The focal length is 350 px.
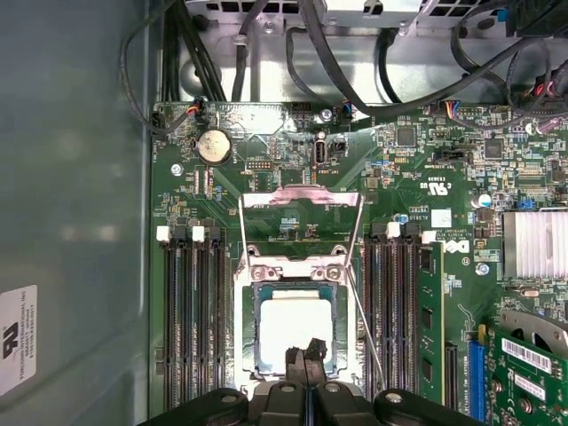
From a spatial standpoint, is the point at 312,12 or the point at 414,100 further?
the point at 414,100

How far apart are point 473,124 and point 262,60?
148 millimetres

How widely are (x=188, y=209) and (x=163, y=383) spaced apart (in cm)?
10.9

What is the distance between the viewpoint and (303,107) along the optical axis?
0.734 ft

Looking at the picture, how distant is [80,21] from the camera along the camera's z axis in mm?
146

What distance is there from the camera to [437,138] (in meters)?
0.229

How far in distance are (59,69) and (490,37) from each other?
0.886 ft

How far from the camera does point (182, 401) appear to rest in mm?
215

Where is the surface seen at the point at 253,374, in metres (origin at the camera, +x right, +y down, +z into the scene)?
(-0.018, 0.097, 0.217)

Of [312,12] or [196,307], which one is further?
[196,307]

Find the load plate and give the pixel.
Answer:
(302, 199)

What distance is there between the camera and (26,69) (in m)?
0.114

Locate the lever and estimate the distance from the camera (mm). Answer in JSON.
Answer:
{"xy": [365, 321], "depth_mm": 221}

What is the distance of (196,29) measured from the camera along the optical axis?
0.794 feet

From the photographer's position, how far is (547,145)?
9.07 inches

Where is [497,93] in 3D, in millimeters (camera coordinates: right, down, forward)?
(150, -87, 243)

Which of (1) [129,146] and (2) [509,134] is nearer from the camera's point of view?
(1) [129,146]

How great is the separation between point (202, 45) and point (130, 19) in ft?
0.168

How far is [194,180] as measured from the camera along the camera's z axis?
22.3 cm
